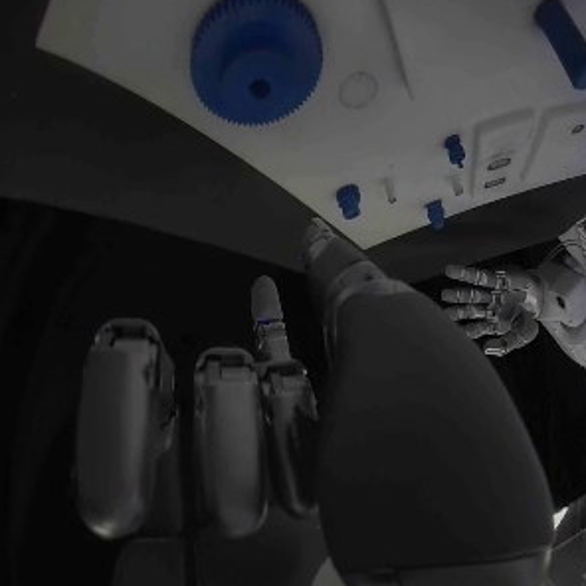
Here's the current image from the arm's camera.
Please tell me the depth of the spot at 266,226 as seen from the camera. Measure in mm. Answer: 276
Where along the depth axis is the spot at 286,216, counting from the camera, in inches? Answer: 10.5
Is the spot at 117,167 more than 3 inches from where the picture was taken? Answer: Yep
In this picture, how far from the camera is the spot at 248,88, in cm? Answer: 10.8
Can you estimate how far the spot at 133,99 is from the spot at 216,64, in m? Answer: 0.052
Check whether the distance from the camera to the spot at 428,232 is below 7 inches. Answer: Nope
